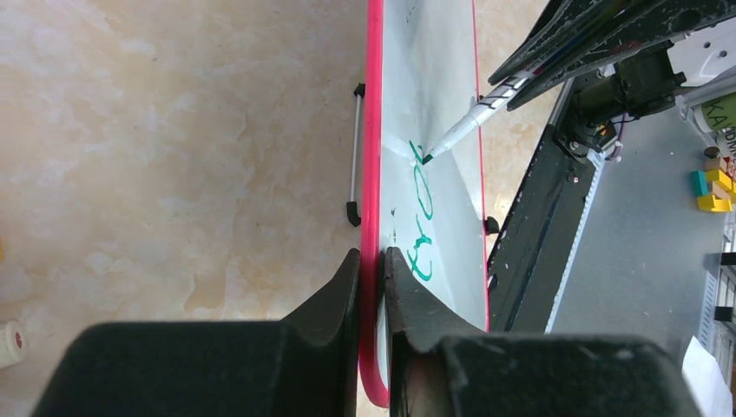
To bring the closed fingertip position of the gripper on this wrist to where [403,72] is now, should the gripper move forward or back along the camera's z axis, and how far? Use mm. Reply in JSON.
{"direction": "forward", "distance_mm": 33}

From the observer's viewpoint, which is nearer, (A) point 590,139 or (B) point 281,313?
(B) point 281,313

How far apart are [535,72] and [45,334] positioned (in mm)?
349

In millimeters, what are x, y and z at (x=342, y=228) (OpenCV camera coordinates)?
(-31, 20, 372)

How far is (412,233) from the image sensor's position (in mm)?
179

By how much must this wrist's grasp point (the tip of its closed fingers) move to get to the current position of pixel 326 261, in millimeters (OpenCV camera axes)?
(-45, 31, 209)

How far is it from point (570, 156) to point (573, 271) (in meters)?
0.17

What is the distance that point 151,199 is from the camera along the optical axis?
297mm

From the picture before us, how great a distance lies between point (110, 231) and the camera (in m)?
0.28

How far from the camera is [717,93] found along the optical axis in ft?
2.46

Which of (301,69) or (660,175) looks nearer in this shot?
(301,69)

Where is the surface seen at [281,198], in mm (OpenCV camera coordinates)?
(-86, -9, 348)

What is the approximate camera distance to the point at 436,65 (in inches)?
9.56

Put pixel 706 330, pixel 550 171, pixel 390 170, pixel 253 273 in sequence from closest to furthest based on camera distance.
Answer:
pixel 390 170 < pixel 253 273 < pixel 550 171 < pixel 706 330

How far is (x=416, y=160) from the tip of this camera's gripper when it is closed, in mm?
65

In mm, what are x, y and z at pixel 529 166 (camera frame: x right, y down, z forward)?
(218, -59, 527)

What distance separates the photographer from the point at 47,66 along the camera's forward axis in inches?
11.01

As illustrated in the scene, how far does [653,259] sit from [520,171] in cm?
32.8

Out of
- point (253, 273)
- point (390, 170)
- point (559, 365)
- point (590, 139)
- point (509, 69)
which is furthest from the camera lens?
point (590, 139)

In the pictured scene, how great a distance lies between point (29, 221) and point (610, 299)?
0.68 meters

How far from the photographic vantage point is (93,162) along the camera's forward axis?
0.929ft

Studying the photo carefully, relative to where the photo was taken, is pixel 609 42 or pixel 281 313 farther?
pixel 281 313

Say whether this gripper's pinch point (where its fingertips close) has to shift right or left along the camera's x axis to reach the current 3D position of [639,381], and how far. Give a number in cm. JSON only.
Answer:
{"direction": "right", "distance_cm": 2.2}

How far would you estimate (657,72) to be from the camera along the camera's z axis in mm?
477

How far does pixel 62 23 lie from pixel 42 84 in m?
0.05

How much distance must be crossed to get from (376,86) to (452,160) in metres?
0.14

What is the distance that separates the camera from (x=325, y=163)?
375 millimetres
